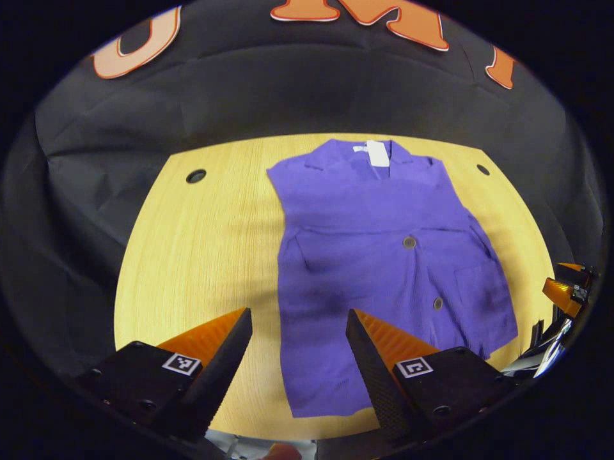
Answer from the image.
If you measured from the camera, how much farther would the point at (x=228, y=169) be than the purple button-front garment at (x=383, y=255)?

About 0.142 metres.

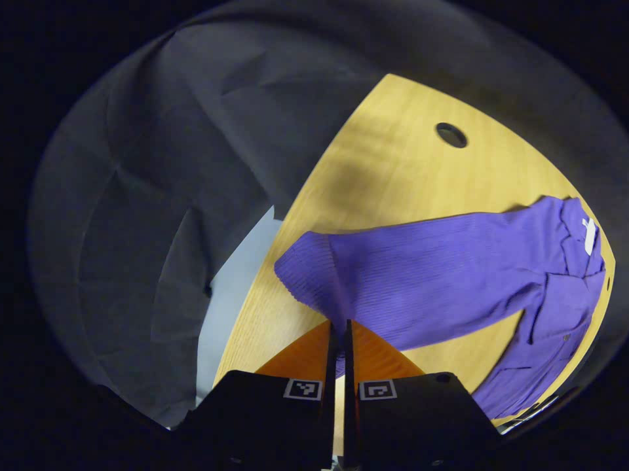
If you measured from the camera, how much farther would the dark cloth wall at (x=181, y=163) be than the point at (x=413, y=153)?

About 0.187 metres.

